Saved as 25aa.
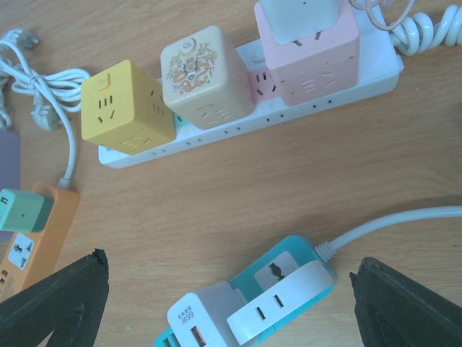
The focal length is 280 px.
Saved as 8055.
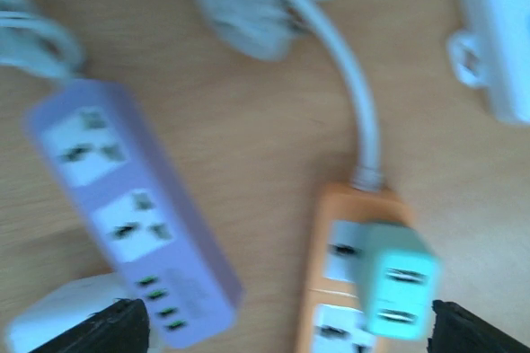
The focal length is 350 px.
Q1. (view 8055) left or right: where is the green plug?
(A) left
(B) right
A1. (B) right

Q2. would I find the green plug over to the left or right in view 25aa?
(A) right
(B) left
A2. (B) left

